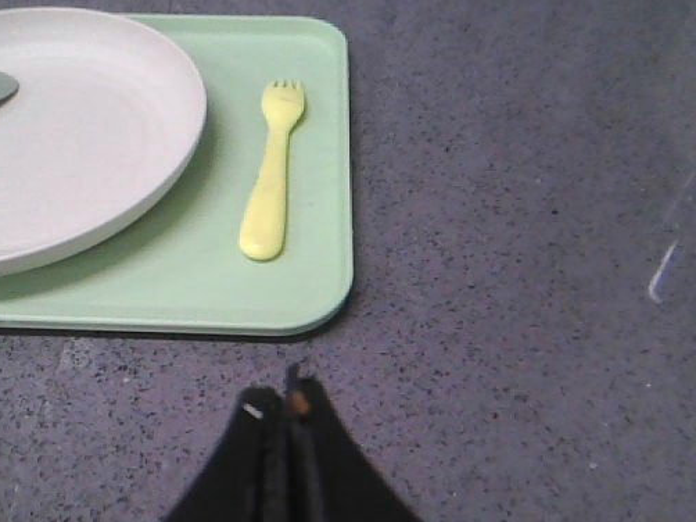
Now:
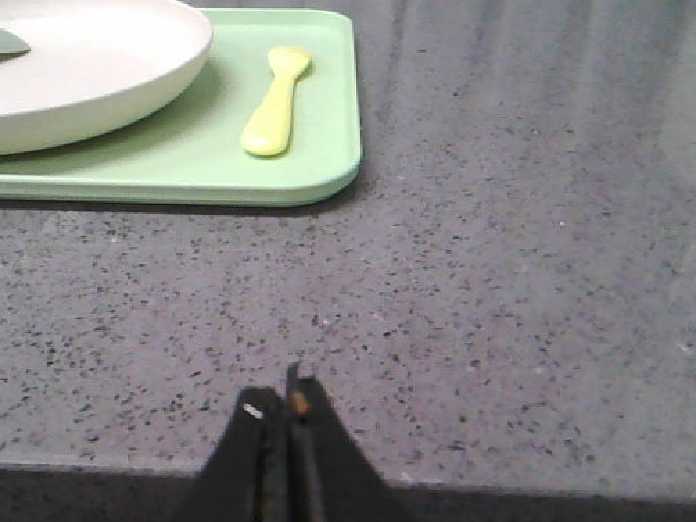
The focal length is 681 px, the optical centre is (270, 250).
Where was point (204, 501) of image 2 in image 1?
on the gripper
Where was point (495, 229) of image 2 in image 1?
[473, 361]
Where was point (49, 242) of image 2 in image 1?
[67, 382]
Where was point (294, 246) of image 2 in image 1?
hidden
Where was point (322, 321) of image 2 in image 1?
hidden
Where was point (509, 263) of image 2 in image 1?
[483, 408]
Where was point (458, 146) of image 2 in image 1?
[445, 235]
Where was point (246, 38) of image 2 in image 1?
[238, 54]
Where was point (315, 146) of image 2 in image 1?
[309, 238]
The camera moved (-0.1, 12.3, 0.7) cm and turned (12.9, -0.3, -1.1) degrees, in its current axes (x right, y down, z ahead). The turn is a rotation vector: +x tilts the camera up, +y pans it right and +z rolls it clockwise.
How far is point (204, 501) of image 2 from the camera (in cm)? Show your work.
Match in image 1: it moves with the camera, so can't triangulate
Estimated depth ≈ 7.9 cm
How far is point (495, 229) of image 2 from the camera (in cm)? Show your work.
Match in image 1: (473, 361)
Lens distortion: small
Corrected for the turn = (473, 361) rotated by (-12.9, 0.3, 1.1) degrees = (487, 532)
Disparity in y = 532 - 229 = 303 px
Pixels from centre = 532 - 250 = 282 px
Depth = (focal length * move down - pixels from centre * move ahead) / disparity = (681 * 12.3 - 282 * 0.7) / 303 = (8376.3 - 197.4) / 303 = 8178.9 / 303 = 27.0 cm
